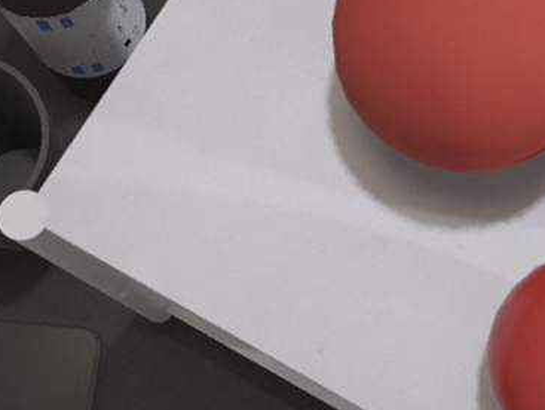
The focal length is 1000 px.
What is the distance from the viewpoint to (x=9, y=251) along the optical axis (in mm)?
550

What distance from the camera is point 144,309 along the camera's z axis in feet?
1.595

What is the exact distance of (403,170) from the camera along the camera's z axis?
31.2cm

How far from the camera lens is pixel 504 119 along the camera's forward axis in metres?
0.253

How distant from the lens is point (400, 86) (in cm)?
25.6

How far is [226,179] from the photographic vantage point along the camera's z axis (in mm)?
316

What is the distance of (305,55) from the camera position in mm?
323
